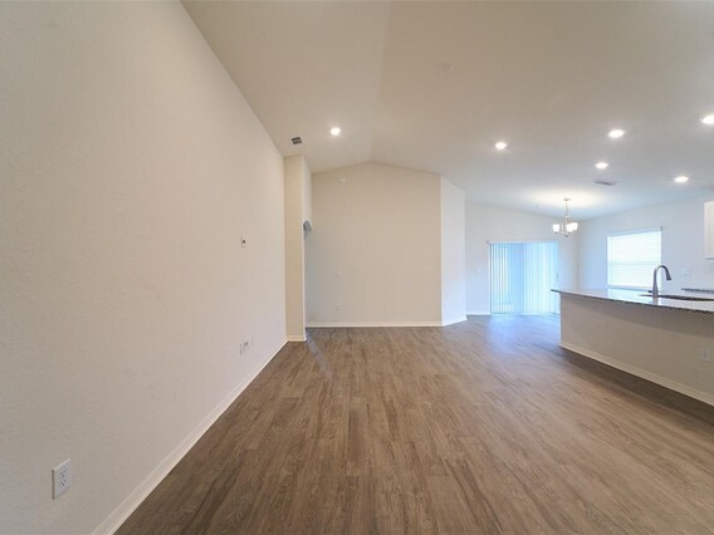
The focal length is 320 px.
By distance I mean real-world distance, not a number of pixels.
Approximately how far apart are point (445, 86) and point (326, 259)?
4068 millimetres

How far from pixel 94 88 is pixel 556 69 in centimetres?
353

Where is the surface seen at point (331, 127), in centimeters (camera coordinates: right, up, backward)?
(-38, 205, -462)

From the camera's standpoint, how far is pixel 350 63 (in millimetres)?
3177

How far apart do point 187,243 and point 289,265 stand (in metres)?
3.12

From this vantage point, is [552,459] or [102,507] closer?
[102,507]

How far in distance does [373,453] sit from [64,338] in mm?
1803

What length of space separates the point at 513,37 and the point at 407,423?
3.27 metres

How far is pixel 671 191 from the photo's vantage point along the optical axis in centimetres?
566

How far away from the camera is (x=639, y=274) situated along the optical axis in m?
7.01

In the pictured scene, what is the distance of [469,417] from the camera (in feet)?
8.53

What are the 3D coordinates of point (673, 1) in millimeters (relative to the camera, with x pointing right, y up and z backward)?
(2106, 1773, -2144)

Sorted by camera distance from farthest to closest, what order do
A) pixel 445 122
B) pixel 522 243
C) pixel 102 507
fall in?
1. pixel 522 243
2. pixel 445 122
3. pixel 102 507

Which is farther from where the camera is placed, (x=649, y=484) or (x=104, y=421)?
(x=649, y=484)

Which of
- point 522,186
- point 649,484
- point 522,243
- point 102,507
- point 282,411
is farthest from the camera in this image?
point 522,243

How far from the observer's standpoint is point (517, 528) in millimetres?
1495

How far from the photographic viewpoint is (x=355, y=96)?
3.83m

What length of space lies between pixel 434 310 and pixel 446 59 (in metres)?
4.76

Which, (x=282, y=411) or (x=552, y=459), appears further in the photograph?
(x=282, y=411)

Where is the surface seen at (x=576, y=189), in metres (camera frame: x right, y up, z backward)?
(4.20, 1.51, -6.13)

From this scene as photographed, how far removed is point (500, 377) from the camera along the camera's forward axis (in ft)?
11.7

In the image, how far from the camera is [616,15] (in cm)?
231

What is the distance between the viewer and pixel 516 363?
13.4 ft
